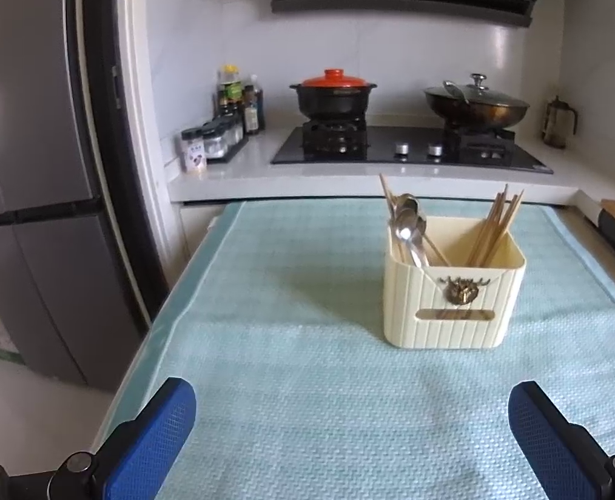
What's the range from the camera to the surface at 188,287, in centimetres?
Answer:
Approx. 59.8 centimetres
What's the range from the camera to the surface at 578,391, in centimetres?
Answer:
Approx. 34.4 centimetres
What's the range from the camera to the surface at 372,377, in centimetres?
Answer:
Approx. 41.7 centimetres
What's the range from the camera to the surface at 193,290, in centimetres?
Answer:
Approx. 58.9 centimetres
